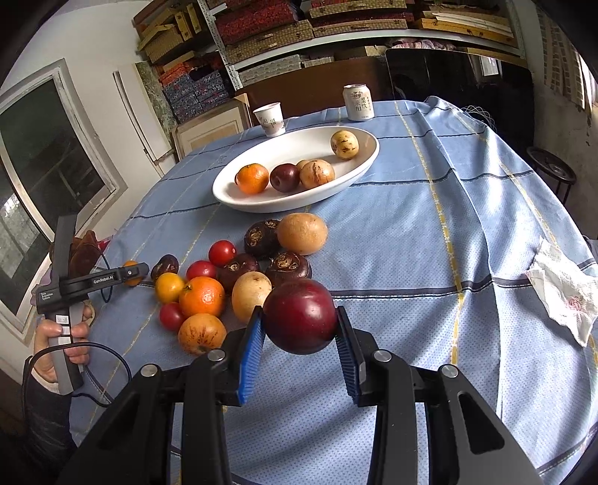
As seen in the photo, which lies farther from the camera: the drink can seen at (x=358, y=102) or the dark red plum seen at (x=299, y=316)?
the drink can
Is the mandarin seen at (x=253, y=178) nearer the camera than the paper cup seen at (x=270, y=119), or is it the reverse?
the mandarin
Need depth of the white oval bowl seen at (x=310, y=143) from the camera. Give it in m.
0.396 m
